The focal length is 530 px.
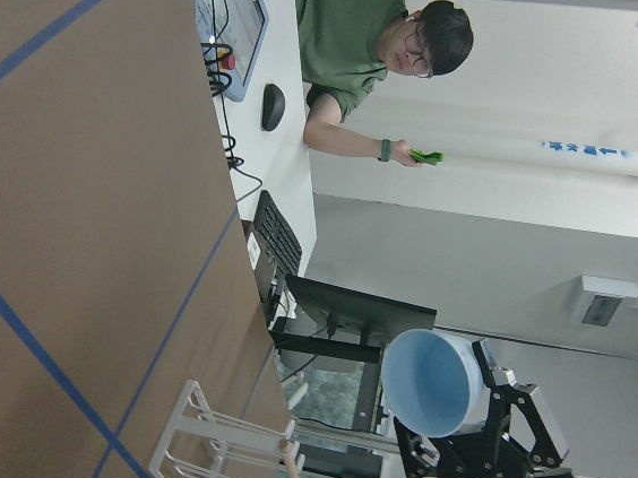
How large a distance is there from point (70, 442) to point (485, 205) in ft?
7.136

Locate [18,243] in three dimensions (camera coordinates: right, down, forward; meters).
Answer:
(-0.241, 0.004, 0.430)

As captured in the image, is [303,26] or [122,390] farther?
[303,26]

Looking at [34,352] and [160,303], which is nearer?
[34,352]

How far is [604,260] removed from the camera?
7.858 feet

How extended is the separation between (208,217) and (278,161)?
629 millimetres

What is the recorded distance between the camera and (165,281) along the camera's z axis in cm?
67.3

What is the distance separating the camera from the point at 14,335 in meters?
0.439

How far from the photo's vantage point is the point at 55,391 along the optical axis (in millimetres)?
500

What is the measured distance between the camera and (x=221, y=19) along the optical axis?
871mm

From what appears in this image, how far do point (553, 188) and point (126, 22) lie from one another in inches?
91.87

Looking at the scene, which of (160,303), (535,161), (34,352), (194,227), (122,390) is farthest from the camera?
(535,161)

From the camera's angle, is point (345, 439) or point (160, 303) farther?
point (345, 439)

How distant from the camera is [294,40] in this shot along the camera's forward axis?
1340 millimetres

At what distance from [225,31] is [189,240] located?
1.291 feet

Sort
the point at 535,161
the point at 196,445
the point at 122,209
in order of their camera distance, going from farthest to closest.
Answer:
the point at 535,161, the point at 196,445, the point at 122,209

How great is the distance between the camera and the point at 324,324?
4.599 ft

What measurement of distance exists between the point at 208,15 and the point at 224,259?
0.383 meters

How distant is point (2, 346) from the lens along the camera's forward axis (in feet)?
1.408

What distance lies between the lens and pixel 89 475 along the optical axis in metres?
0.570

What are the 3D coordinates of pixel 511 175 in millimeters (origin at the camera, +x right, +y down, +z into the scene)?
(938, -308, 2526)

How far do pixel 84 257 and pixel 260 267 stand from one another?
25.20 inches

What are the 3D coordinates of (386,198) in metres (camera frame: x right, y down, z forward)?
(0.321, -0.195, 2.499)
